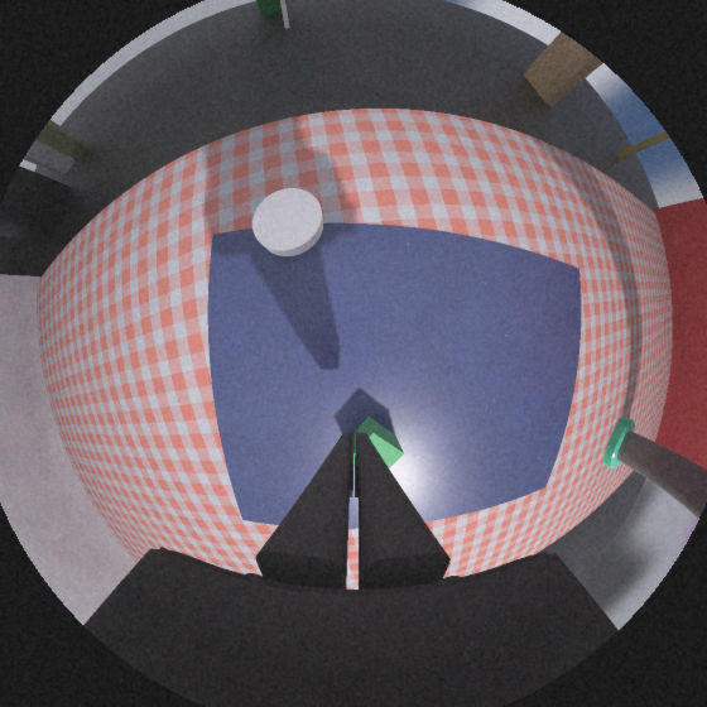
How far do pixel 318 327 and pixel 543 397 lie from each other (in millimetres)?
220

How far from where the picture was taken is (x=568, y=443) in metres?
0.193

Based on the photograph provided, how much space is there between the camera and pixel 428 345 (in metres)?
0.168

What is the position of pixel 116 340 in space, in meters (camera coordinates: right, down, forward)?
(-0.237, -0.013, 0.155)

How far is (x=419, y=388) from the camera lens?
171 mm

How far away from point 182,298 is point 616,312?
49.4 centimetres

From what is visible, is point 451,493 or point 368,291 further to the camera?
point 451,493

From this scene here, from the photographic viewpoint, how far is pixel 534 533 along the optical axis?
21.6 cm

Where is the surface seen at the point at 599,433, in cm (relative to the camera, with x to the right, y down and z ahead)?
(35.4, 11.6, 19.8)

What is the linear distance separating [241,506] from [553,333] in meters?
0.344

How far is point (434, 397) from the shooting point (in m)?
0.173

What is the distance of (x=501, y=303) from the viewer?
16.6cm

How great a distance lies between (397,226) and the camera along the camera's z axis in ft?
0.509

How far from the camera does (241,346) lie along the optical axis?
0.530ft

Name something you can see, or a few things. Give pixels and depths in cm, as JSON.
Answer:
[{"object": "cap", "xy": [288, 221], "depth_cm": 13.7}, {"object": "block", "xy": [381, 442], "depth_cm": 14.6}]

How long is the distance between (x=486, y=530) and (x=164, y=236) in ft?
1.519
